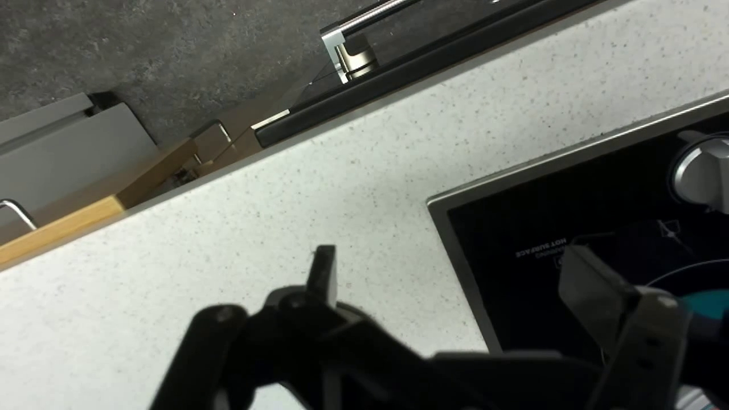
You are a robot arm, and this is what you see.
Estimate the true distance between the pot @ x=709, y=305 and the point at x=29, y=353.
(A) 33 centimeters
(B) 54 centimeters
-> (B)
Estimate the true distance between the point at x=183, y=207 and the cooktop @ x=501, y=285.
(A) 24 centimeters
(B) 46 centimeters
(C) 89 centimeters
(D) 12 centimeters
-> (A)
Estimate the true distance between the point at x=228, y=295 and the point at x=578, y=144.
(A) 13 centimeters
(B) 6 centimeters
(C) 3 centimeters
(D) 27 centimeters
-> (D)
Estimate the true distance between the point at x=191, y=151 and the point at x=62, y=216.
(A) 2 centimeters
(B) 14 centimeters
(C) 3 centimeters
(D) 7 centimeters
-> (B)
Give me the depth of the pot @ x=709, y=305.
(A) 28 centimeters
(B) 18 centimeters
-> (A)
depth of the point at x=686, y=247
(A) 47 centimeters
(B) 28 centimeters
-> (B)
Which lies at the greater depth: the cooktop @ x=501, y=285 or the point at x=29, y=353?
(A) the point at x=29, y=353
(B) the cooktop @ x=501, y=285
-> (A)
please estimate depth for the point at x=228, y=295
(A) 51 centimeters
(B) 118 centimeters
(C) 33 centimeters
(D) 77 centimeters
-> (C)
